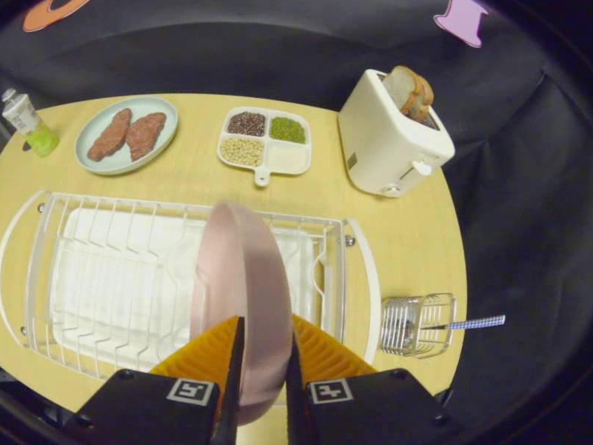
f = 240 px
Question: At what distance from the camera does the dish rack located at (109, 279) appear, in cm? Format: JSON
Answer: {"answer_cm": 24.5}

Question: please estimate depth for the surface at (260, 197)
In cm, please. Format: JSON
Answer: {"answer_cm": 37.8}

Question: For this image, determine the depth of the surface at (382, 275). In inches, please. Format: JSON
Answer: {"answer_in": 15.2}

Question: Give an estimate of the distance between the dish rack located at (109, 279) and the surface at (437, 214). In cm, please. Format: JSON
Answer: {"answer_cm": 65.7}

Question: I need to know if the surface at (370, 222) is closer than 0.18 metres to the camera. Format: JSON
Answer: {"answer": false}

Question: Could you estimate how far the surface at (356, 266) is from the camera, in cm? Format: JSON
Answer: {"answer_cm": 38.3}

